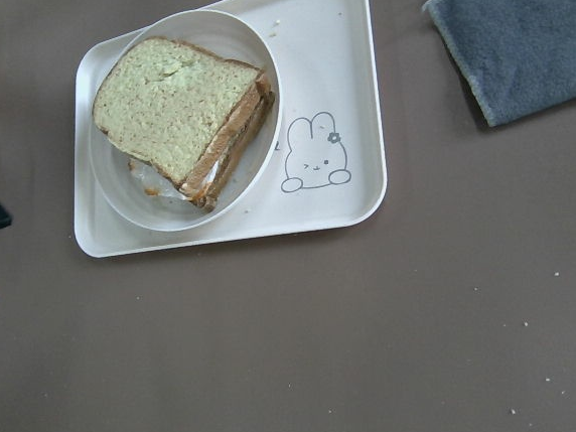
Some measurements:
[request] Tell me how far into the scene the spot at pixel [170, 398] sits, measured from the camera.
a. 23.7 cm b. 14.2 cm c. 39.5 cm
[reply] c
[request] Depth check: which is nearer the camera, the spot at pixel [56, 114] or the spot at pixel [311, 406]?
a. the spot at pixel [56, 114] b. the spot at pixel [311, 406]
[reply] b
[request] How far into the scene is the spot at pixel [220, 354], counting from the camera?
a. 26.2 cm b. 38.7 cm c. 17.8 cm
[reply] b
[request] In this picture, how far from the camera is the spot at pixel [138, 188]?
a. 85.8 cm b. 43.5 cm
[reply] b
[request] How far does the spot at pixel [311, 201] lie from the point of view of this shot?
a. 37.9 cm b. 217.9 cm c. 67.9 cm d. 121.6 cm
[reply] a
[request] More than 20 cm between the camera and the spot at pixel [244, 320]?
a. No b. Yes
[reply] b
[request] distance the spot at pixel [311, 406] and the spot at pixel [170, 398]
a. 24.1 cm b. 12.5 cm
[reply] b
